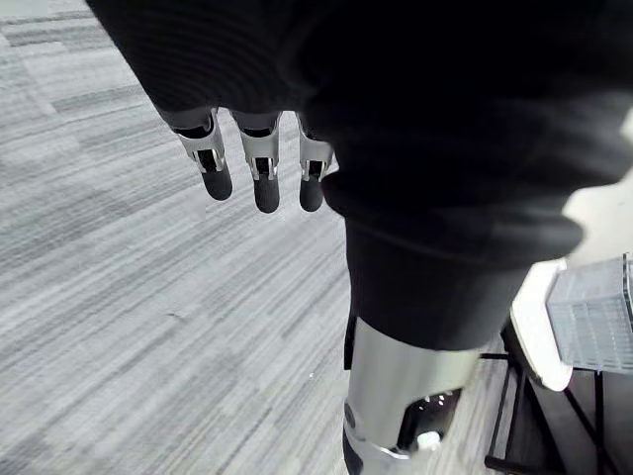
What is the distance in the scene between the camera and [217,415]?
24.35 inches

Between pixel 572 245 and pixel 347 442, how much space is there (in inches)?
2.46

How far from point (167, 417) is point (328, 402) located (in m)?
0.414

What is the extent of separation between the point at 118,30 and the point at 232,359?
68.8cm

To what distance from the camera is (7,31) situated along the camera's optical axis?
50.9 centimetres

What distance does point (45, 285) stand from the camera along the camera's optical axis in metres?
0.479

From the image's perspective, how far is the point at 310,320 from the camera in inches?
32.76

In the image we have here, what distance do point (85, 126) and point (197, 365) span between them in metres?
0.506

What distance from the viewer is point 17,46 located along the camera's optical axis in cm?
51.6

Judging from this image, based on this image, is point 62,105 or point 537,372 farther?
point 537,372

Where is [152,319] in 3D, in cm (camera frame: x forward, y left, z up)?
(57.2, 32.2, -13.5)

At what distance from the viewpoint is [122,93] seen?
0.620 metres

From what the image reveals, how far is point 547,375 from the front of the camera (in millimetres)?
905

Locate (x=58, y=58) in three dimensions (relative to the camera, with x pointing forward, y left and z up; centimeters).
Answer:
(55.7, 49.4, 35.3)

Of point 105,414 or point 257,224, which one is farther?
point 257,224

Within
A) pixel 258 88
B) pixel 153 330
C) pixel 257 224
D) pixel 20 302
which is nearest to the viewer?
pixel 258 88

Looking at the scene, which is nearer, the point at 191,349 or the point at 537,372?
the point at 191,349

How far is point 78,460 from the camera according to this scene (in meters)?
0.461

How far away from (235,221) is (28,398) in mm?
468

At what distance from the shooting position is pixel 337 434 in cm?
81.9

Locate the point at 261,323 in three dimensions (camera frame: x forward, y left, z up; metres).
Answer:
(0.729, 0.149, -0.183)

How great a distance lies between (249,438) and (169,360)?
0.251m

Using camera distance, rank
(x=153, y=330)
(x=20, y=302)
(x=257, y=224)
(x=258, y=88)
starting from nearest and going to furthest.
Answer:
1. (x=258, y=88)
2. (x=20, y=302)
3. (x=153, y=330)
4. (x=257, y=224)
